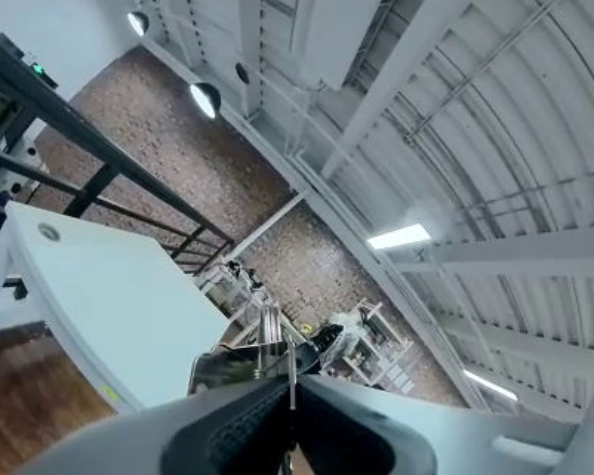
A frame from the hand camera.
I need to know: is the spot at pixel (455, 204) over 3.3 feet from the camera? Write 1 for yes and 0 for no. 1
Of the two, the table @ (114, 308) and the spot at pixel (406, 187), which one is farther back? spot at pixel (406, 187)
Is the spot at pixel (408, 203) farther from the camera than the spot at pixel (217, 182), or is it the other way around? spot at pixel (217, 182)
